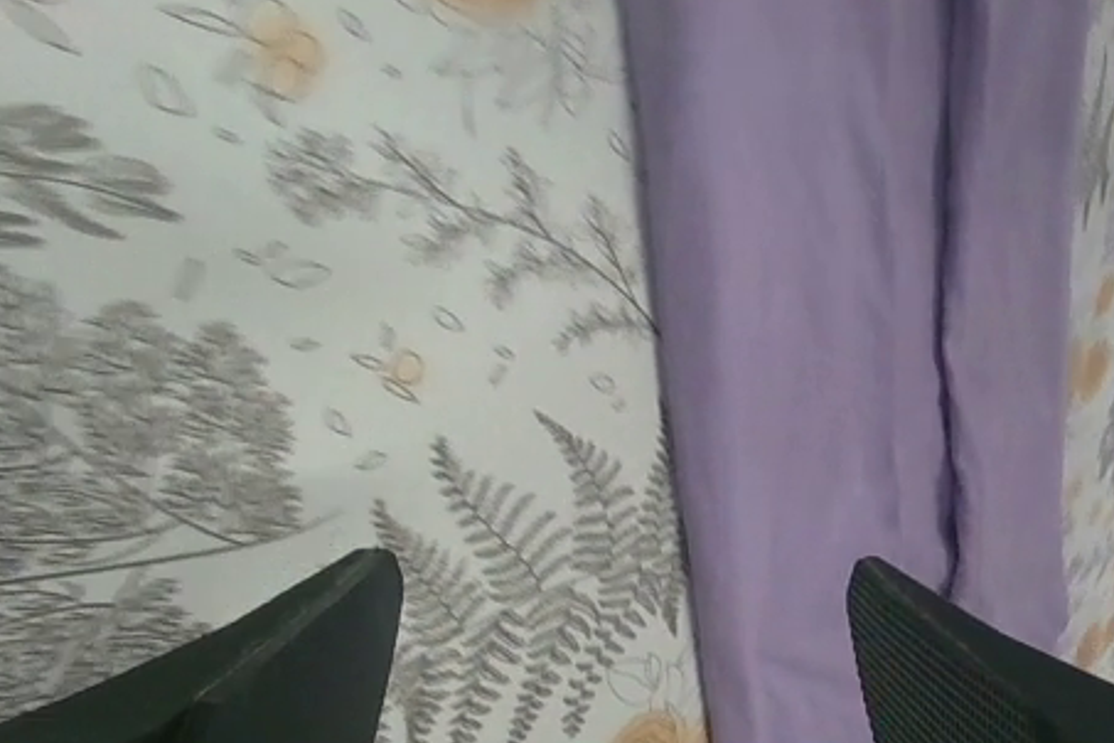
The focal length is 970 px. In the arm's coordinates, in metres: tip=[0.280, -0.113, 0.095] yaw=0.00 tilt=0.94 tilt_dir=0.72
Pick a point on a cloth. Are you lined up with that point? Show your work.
Cloth: at (854, 25)
Spot straight below the gripper: (345, 456)
Gap right in the image ~ 0.172 m
Gap up in the image ~ 0.096 m
Image right, in the arm's axes = (cos(yaw), sin(yaw)) = (cos(0.00), sin(0.00)) = (1.000, 0.000)
Image up, in the arm's axes = (-sin(yaw), cos(yaw)) = (0.000, 1.000)
Move = gap right * image right + gap up * image up = 0.172 * (1.000, 0.000) + 0.096 * (0.000, 1.000) = (0.172, 0.096) m
Goal = tip + move = (0.280, -0.113) + (0.172, 0.096) = (0.452, -0.017) m
Distance to move = sqrt(0.172**2 + 0.096**2) = 0.197 m
Lined up (within 0.02 m)? 0.197 >= 0.02, so no
